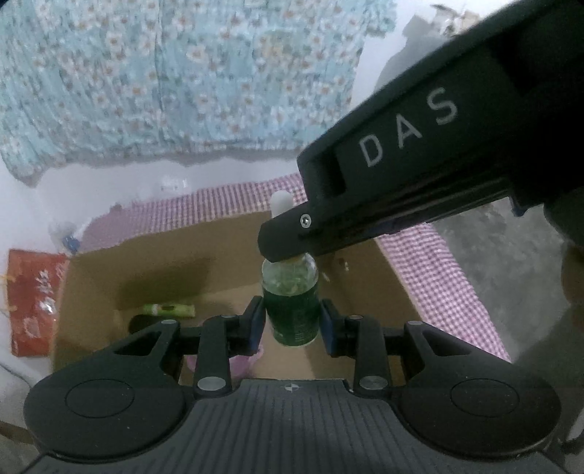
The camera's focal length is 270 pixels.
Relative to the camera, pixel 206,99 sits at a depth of 695 millimeters.
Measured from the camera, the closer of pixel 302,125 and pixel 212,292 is pixel 212,292.
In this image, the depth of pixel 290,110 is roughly 806 millimeters.
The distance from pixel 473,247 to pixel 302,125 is 894 millimeters.
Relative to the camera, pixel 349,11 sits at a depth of 594 millimeters.
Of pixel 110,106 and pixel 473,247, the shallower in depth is pixel 110,106.
